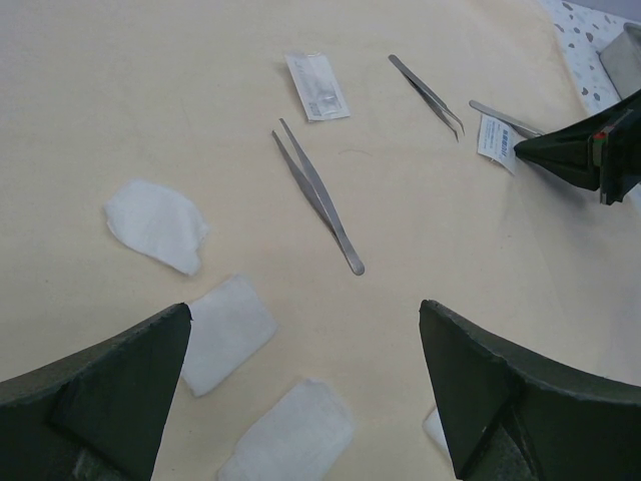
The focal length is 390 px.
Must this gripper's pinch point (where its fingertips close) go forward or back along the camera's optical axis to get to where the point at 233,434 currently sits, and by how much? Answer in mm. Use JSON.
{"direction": "forward", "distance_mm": 72}

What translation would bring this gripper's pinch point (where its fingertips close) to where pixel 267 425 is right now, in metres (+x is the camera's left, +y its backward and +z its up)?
(0.026, -0.079, -0.082)

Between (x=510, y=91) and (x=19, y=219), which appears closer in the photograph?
(x=19, y=219)

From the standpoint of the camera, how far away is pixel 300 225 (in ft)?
0.95

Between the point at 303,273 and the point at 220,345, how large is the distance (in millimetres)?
75

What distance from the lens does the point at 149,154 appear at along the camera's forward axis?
274 millimetres

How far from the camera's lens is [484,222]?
1.167ft

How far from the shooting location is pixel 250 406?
23.0cm

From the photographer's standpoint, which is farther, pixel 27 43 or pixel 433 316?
pixel 27 43

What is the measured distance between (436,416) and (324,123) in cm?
24.7

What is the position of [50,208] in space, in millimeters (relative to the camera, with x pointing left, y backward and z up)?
(170, -238, 21)

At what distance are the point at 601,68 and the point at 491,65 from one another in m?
0.24

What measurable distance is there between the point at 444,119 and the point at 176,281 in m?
0.30

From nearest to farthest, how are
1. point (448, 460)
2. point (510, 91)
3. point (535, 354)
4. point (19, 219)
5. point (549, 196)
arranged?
1. point (535, 354)
2. point (19, 219)
3. point (448, 460)
4. point (549, 196)
5. point (510, 91)

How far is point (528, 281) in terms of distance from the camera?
344 mm

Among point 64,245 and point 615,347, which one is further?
point 615,347

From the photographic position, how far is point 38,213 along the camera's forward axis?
0.23 meters

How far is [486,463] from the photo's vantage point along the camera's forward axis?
9.1cm

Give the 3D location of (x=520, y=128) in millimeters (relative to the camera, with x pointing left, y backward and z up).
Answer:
(-216, -433, 129)

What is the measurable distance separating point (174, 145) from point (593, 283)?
1.287ft

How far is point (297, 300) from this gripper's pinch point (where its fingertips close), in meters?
0.12

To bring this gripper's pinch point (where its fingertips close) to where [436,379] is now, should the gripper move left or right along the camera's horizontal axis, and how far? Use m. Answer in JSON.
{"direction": "right", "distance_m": 0.044}

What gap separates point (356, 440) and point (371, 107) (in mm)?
282

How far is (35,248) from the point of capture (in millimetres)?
227

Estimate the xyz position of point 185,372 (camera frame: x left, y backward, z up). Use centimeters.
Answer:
(8.2, -22.5, -7.4)

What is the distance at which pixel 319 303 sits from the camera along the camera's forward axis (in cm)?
27.1

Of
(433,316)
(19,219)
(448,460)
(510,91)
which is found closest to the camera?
(433,316)
